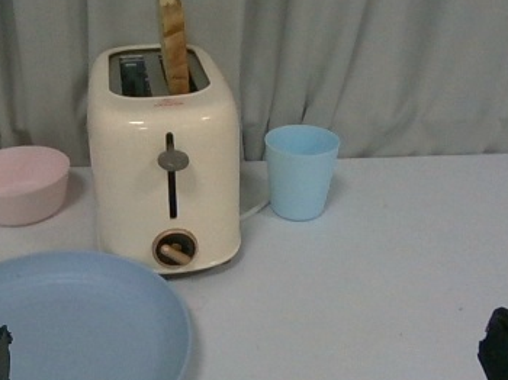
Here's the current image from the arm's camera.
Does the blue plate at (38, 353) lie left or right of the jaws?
left
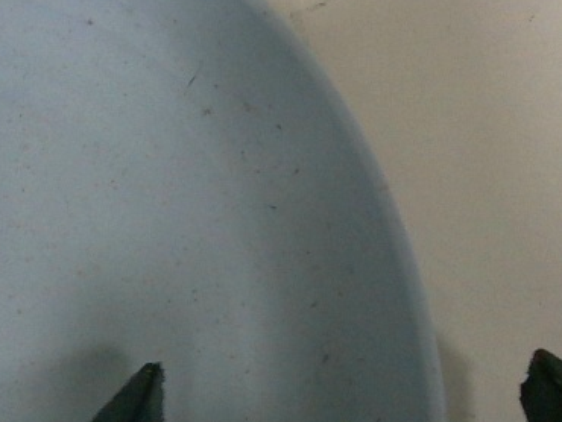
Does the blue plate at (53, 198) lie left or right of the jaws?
left
